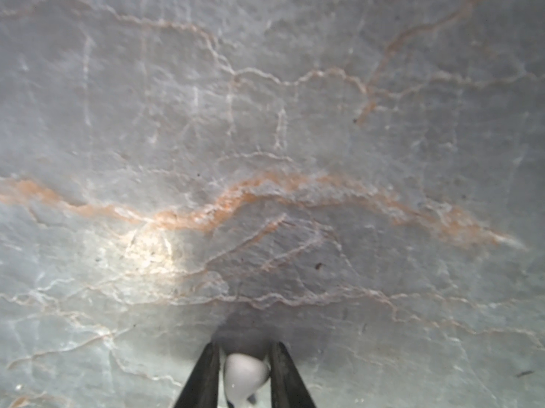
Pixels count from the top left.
1. how far is the hand from the white earbud at the finger tips
about 6 mm
